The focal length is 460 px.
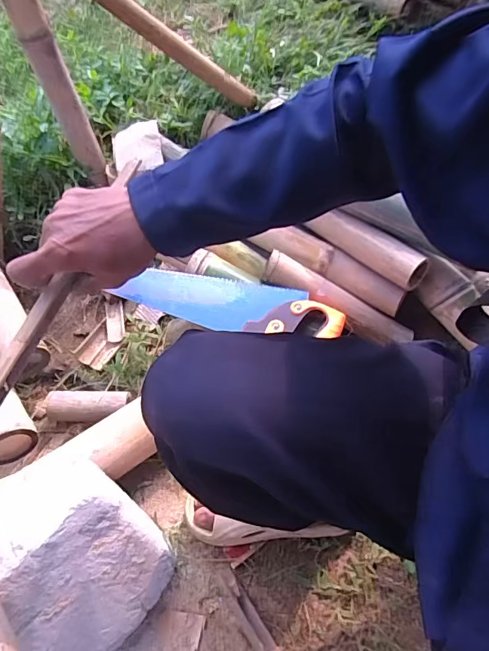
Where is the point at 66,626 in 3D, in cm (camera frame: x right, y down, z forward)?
(-21.6, 36.6, 55.8)

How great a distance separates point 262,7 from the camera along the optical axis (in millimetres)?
1218

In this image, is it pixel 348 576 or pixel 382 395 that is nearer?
pixel 382 395

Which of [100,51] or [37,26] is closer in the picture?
[37,26]

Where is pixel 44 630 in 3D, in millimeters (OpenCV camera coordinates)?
(-239, 364, 549)

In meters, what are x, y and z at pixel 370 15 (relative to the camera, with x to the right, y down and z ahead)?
(0.313, -0.768, 1.137)

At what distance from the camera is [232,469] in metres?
0.372

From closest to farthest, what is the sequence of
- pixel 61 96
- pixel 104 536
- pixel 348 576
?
1. pixel 104 536
2. pixel 348 576
3. pixel 61 96

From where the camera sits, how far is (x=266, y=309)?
762 mm

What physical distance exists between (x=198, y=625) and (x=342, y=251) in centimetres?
62.0

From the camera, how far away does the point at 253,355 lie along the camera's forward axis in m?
0.360

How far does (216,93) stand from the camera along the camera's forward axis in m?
1.031

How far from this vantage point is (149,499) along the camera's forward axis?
0.734m

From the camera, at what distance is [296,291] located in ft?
2.557

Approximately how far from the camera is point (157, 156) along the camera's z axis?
0.951 meters

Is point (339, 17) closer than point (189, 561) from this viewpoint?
No

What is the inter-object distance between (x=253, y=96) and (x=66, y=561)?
946mm

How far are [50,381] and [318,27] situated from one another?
1.053m

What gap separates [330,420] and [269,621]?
0.446 meters

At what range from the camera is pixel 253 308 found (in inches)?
30.10

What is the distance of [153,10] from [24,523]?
1.319m

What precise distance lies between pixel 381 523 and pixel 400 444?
88 millimetres

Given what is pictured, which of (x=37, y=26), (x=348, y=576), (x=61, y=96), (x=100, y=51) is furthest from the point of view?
(x=100, y=51)
